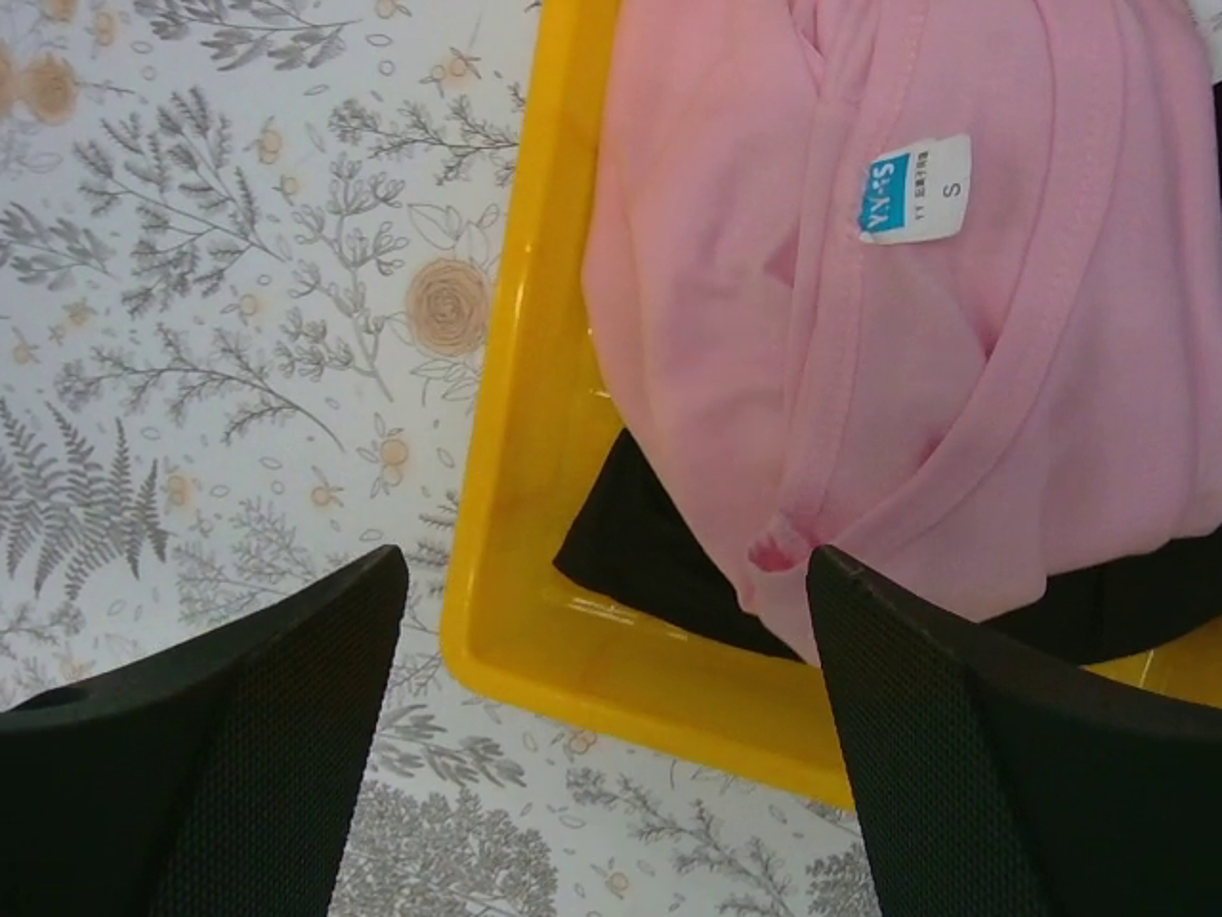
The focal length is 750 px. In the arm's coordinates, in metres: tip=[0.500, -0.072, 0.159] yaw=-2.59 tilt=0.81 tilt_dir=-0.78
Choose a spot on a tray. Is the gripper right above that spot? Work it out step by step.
Tray: pixel (512, 383)
Spot straight below the gripper: (685, 496)
Offset right in the image ~ -0.051 m
Offset up in the image ~ 0.037 m
Image right, in the arm's axes = (cos(yaw), sin(yaw)) = (cos(-2.59), sin(-2.59)) = (-0.852, -0.524)
Image up, in the arm's axes = (-sin(yaw), cos(yaw)) = (0.524, -0.852)
Move = offset right * image right + offset up * image up = -0.051 * (-0.852, -0.524) + 0.037 * (0.524, -0.852) = (0.063, -0.005) m
Target = tip + move = (0.500, -0.072) + (0.063, -0.005) = (0.563, -0.077) m
Length of the move = sqrt(0.063**2 + (-0.005)**2) = 0.063 m
Lined up (within 0.02 m)? 0.063 >= 0.02, so no
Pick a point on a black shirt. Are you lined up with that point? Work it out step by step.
Black shirt: pixel (640, 554)
Spot straight below the gripper: (685, 496)
Offset right in the image ~ -0.019 m
Offset up in the image ~ -0.023 m
Image right, in the arm's axes = (cos(yaw), sin(yaw)) = (cos(-2.59), sin(-2.59)) = (-0.852, -0.524)
Image up, in the arm's axes = (-sin(yaw), cos(yaw)) = (0.524, -0.852)
Move = offset right * image right + offset up * image up = -0.019 * (-0.852, -0.524) + (-0.023) * (0.524, -0.852) = (0.004, 0.030) m
Target = tip + move = (0.500, -0.072) + (0.004, 0.030) = (0.504, -0.042) m
Length of the move = sqrt(0.004**2 + 0.030**2) = 0.030 m
Lined up (within 0.02 m)? 0.030 >= 0.02, so no
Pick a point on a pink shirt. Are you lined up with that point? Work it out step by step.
Pink shirt: pixel (955, 383)
Spot straight below the gripper: (685, 496)
Offset right in the image ~ 0.076 m
Offset up in the image ~ 0.037 m
Image right, in the arm's axes = (cos(yaw), sin(yaw)) = (cos(-2.59), sin(-2.59)) = (-0.852, -0.524)
Image up, in the arm's axes = (-sin(yaw), cos(yaw)) = (0.524, -0.852)
Move = offset right * image right + offset up * image up = 0.076 * (-0.852, -0.524) + 0.037 * (0.524, -0.852) = (-0.045, -0.071) m
Target = tip + move = (0.500, -0.072) + (-0.045, -0.071) = (0.455, -0.143) m
Length of the move = sqrt((-0.045)**2 + (-0.071)**2) = 0.084 m
Lined up (within 0.02 m)? 0.084 >= 0.02, so no
